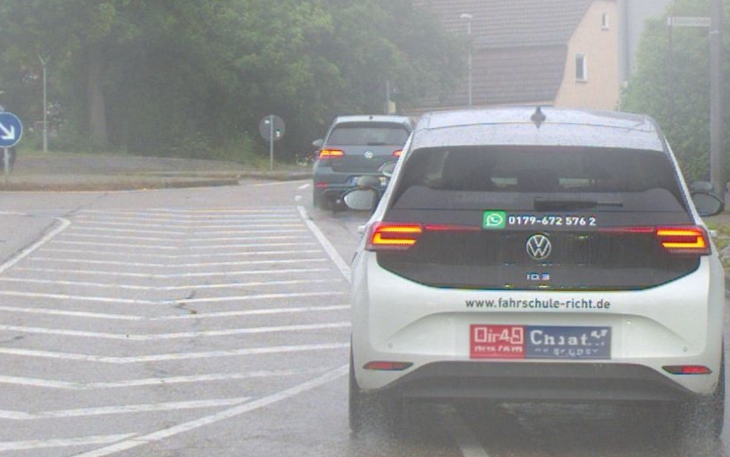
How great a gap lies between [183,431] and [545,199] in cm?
226

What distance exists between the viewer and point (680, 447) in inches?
536

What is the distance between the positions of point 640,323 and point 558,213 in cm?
60

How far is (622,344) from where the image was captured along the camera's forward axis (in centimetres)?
1316

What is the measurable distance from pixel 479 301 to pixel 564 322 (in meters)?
0.38

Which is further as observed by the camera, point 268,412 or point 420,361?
point 268,412

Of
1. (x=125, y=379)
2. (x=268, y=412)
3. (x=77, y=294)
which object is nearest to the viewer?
(x=268, y=412)

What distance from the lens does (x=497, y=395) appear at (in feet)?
43.5

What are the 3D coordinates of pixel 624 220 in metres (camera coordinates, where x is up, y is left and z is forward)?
(0.04, -1.14, 13.23)

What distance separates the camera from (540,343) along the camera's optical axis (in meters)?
13.3

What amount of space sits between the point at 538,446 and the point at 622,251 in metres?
0.98

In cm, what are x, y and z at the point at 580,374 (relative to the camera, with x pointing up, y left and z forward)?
(-64, -94, 1316)

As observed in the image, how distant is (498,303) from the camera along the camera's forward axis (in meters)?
13.2

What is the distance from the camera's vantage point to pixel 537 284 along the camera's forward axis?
1323 centimetres

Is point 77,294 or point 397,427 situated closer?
point 397,427

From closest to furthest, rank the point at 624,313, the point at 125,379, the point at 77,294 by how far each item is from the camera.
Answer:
the point at 624,313 < the point at 125,379 < the point at 77,294

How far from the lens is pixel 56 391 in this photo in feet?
52.4

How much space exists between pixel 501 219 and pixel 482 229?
13cm

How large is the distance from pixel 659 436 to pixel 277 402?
2882 millimetres

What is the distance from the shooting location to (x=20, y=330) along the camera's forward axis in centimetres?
2015

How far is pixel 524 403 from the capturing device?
1326cm

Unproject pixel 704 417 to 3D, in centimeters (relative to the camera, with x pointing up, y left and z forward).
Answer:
(-83, -151, 1336)

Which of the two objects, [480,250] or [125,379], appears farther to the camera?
[125,379]
